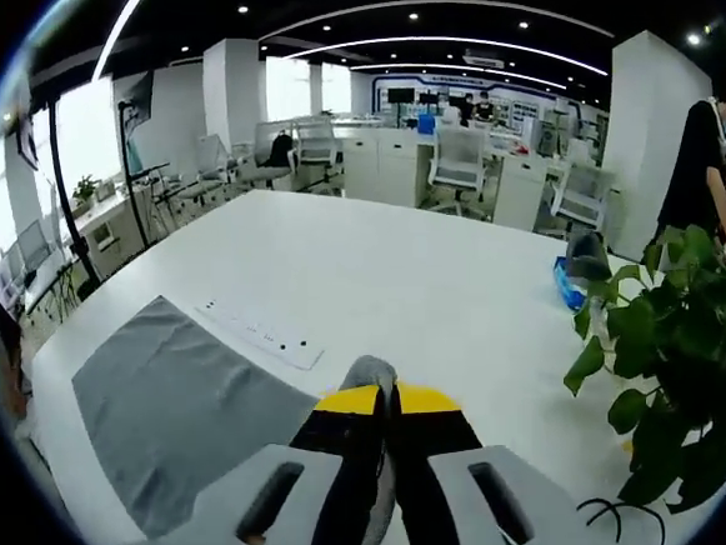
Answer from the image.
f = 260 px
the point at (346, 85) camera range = 5.69 metres.
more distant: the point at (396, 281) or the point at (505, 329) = The point at (396, 281).
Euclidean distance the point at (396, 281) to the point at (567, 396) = 0.38 metres.
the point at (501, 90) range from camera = 4.72 metres.
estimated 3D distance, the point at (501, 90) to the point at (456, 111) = 4.12 metres.
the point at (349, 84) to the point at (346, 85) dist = 0.08 metres.
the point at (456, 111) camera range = 2.53 metres.
